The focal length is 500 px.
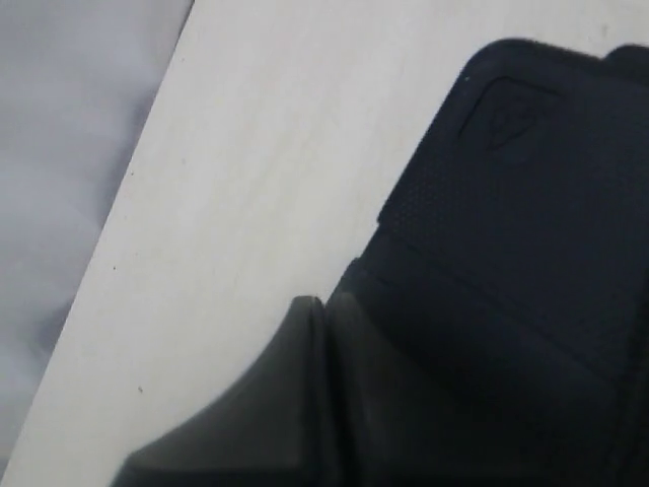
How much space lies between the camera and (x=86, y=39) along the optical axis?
372mm

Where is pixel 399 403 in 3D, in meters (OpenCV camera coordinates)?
(0.011, 0.025, 0.070)

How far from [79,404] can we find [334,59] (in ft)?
0.960

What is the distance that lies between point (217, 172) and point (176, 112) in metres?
0.094

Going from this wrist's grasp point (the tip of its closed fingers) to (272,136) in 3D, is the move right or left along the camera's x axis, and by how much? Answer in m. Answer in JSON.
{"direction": "left", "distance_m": 0.031}

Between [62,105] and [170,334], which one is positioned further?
[62,105]

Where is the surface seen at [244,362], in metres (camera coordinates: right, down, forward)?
(-0.039, 0.071, 0.250)

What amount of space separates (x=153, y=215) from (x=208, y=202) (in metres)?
0.067

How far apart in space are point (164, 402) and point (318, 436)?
25.7cm

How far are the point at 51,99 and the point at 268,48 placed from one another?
0.170 metres

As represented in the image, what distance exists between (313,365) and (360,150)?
0.165 meters

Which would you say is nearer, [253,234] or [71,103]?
[253,234]

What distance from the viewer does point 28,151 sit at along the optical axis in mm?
364

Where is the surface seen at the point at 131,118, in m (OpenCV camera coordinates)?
(-0.155, -0.083, 0.406)

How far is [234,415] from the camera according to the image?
6.7 cm

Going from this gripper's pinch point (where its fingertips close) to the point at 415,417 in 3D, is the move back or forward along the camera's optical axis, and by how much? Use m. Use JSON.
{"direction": "back", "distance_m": 0.054}

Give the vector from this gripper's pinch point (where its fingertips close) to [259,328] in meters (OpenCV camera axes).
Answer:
(-0.033, 0.022, 0.130)

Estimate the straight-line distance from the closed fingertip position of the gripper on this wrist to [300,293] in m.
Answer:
0.118

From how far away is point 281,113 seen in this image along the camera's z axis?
0.950 feet

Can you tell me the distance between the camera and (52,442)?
369 millimetres

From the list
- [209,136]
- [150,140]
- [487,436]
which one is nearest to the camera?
[487,436]

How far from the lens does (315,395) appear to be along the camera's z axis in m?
0.075

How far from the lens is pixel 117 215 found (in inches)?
15.84

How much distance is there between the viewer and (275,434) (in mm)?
61

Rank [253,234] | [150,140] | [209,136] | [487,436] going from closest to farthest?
[487,436]
[253,234]
[209,136]
[150,140]

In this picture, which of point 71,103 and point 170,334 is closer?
point 170,334

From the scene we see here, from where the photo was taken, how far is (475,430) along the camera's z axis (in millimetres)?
62
